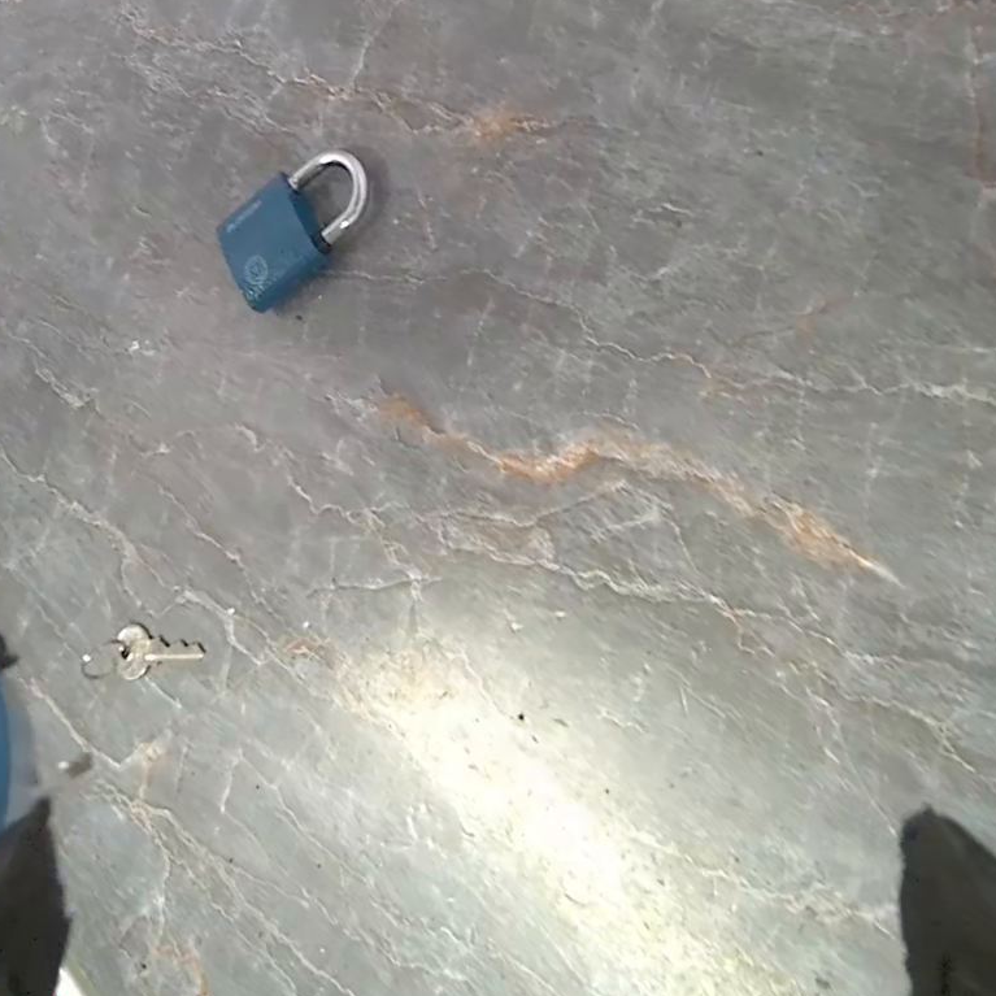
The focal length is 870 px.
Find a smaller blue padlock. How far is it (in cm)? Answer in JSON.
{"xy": [277, 249], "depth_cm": 32.2}
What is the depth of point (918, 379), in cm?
24.4
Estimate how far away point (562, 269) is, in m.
0.290
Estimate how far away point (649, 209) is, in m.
0.280
